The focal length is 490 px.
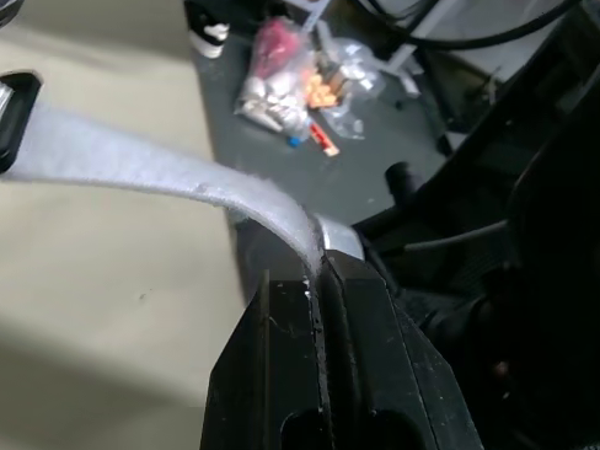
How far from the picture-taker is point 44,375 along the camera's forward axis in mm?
110

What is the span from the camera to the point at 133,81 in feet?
0.612

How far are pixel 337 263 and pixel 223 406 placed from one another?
0.109 feet

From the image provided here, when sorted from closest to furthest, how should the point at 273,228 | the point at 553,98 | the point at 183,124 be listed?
the point at 273,228 → the point at 183,124 → the point at 553,98

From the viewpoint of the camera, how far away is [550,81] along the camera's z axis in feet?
1.397

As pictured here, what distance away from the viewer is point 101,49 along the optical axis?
0.187 metres

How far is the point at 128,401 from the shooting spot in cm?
11.7

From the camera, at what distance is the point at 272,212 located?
0.080 metres

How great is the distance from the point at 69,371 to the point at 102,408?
0.040ft

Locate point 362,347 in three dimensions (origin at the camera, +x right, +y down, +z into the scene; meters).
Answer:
(0.008, 0.017, 0.065)

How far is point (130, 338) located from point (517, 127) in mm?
446

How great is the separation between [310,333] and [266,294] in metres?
0.011

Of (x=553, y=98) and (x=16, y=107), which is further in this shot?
(x=553, y=98)

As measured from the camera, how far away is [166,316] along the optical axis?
0.448ft

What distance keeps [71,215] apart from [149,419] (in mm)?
63

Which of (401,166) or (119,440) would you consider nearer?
(119,440)

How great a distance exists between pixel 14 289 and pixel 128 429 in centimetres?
4.6

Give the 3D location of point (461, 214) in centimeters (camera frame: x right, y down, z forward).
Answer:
(18.1, -1.2, 55.2)

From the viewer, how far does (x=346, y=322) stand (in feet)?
0.227

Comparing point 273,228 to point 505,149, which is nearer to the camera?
point 273,228

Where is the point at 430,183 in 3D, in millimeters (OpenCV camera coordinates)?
(148, -47, 555)

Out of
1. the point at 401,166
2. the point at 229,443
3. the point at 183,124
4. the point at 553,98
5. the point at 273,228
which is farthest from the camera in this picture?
the point at 401,166

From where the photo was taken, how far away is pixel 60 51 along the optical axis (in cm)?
17.4
